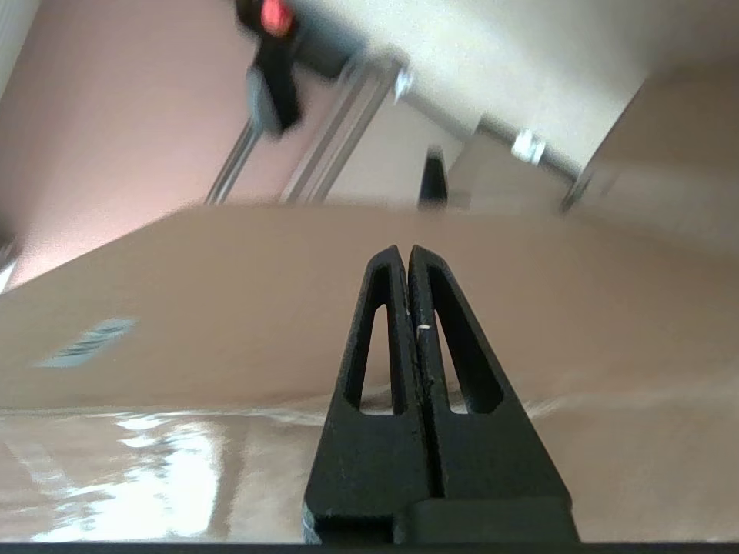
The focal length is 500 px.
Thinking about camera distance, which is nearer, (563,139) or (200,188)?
(563,139)

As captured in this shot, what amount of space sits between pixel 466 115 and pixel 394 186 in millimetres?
283

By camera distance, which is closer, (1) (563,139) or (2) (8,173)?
(1) (563,139)

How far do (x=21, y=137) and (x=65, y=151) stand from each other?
0.299 feet

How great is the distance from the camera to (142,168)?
1160 mm

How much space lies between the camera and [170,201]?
47.33 inches

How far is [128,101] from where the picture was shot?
3.582 ft

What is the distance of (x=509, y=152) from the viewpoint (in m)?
0.967

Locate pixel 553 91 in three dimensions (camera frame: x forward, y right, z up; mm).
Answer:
(635, 235, 237)

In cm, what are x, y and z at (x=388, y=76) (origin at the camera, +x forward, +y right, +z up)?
(93.2, 3.5, 37.7)

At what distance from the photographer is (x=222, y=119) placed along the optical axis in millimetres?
1144

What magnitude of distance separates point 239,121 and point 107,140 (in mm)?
300

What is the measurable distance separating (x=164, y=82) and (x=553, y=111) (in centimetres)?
83.5

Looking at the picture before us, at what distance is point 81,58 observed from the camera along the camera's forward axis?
1.041 m

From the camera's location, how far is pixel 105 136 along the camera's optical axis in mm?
1115

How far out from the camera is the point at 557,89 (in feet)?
2.050

